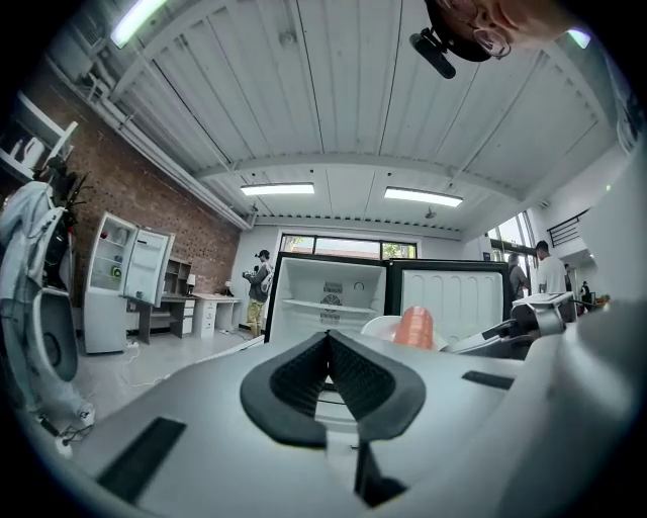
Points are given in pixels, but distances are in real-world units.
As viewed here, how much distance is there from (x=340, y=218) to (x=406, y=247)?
184.5cm

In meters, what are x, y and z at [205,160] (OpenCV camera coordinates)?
(-1.937, -1.588, 1.855)

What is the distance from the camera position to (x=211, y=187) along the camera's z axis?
2.551 meters

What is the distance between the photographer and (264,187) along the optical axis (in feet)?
6.760

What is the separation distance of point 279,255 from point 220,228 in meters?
3.332

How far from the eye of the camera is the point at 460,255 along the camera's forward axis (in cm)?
316.6

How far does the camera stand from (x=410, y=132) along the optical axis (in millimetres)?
1288

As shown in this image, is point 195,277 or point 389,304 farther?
point 195,277

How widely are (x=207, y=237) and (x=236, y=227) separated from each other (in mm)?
910

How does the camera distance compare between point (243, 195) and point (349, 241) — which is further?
point (349, 241)

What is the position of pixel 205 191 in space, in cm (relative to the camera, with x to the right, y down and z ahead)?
(-208.2, -115.8, 214.8)

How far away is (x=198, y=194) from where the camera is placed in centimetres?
224.1

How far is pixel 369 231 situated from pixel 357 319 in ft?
10.571

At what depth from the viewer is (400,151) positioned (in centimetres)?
157.4

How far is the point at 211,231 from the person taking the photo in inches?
109.20

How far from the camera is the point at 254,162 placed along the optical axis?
1903 millimetres
